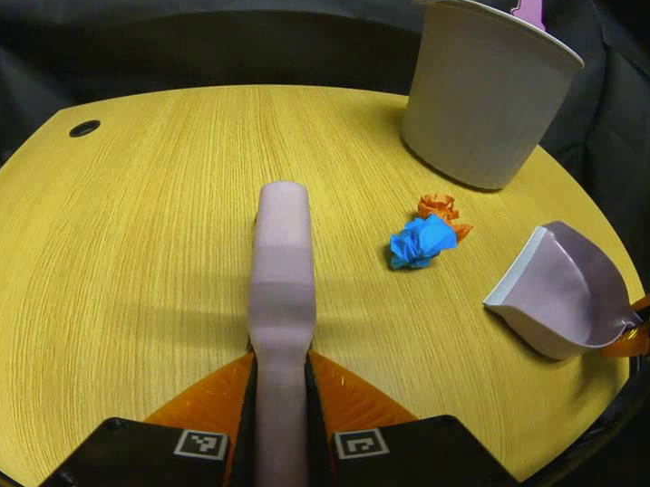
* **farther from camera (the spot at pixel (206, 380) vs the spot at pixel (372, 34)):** the spot at pixel (372, 34)
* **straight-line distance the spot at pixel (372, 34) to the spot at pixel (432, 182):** 361 mm
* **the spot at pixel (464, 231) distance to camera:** 236 mm
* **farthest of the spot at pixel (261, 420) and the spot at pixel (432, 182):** the spot at pixel (432, 182)
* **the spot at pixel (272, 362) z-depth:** 115 mm
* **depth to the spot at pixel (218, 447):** 58 mm
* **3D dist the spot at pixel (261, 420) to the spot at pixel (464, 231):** 226 mm
